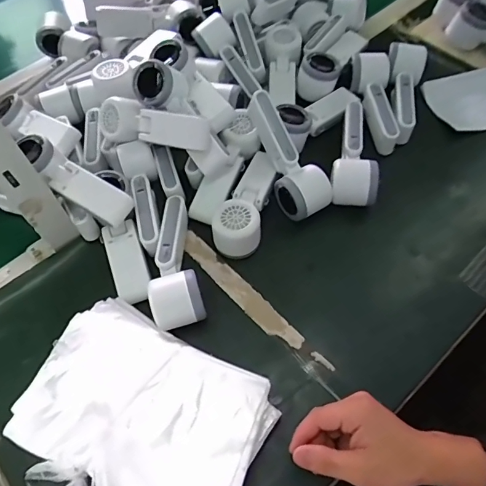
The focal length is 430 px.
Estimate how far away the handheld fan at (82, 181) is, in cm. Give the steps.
Endpoints: (17, 142), (126, 217)
Actual span ≈ 15.9 cm
Span in pixels = sqrt((126 - 17)^2 + (217 - 142)^2) = 132 px
Distance from the camera = focal length * actual span / span in pixels = 430 * 15.9 / 132 = 51.8 cm
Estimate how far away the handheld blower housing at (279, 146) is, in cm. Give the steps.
Endpoints: (251, 95), (326, 207)
Actual span ≈ 17.1 cm
Span in pixels = sqrt((326 - 251)^2 + (207 - 95)^2) = 135 px
Distance from the camera = focal length * actual span / span in pixels = 430 * 17.1 / 135 = 54.5 cm
